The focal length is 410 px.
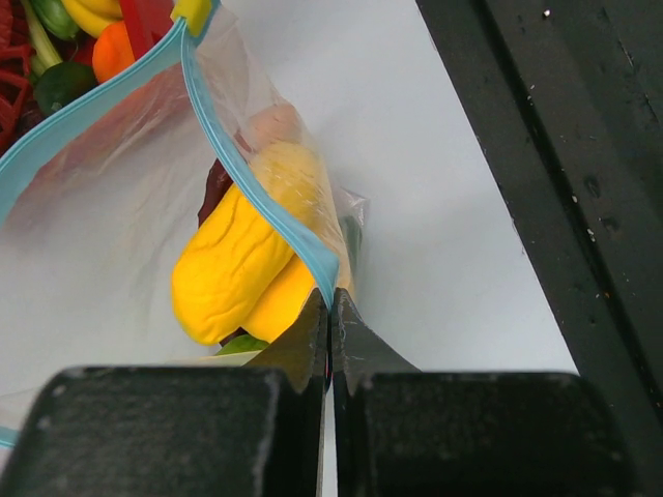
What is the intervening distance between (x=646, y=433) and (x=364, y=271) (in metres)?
0.23

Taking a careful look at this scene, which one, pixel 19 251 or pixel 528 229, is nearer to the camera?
pixel 528 229

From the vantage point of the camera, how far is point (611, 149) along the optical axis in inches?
10.62

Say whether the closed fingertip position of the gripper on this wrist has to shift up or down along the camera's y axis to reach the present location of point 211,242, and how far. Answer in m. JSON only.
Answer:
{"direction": "up", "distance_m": 0.022}

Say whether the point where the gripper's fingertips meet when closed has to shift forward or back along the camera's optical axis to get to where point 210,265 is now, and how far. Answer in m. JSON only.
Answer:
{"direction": "forward", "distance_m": 0.059}

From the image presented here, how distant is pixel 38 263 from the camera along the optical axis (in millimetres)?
498

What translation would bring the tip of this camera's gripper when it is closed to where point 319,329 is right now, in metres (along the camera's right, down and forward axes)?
(-0.002, 0.003, -0.044)

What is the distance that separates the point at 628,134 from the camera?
0.27 meters

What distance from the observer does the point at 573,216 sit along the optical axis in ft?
0.95

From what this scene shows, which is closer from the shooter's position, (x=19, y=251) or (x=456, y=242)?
(x=456, y=242)

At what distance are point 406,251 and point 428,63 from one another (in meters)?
0.15

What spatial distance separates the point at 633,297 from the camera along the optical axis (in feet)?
0.89

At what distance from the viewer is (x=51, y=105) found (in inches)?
13.66

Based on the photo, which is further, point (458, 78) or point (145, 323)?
point (145, 323)

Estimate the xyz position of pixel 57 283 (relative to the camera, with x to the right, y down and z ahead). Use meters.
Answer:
(-0.338, 0.038, 0.488)

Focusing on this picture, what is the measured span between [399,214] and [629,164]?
159 millimetres

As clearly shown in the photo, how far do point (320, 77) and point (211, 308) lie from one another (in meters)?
0.23

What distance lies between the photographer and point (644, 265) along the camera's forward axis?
0.874ft

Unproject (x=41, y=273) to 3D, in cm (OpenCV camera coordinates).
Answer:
(-36.4, 2.7, 49.8)

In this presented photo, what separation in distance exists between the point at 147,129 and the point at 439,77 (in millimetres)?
295

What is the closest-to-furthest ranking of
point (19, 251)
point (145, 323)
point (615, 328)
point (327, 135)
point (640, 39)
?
1. point (640, 39)
2. point (615, 328)
3. point (327, 135)
4. point (145, 323)
5. point (19, 251)

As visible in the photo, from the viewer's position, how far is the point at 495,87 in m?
0.30

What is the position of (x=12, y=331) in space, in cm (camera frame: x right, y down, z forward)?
(-42.4, 10.5, 52.7)

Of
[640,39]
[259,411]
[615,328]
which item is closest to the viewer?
[259,411]

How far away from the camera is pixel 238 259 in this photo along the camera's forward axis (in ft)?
0.68

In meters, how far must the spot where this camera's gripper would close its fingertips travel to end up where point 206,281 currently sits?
0.09

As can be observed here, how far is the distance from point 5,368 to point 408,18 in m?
0.64
